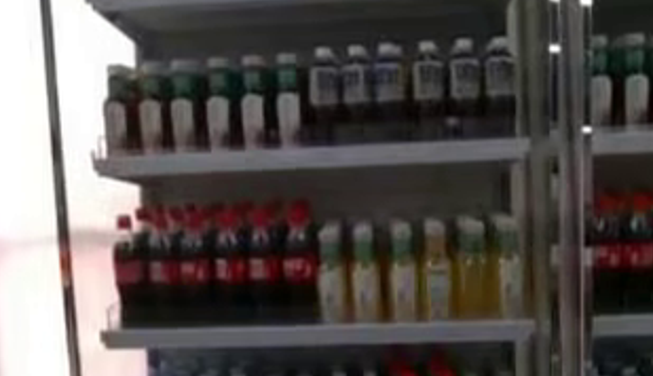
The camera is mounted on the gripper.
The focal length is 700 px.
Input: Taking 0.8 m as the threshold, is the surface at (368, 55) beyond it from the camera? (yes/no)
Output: Yes
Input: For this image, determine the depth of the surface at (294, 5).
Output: 1.5 m
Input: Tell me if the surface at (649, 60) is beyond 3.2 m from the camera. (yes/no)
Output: No
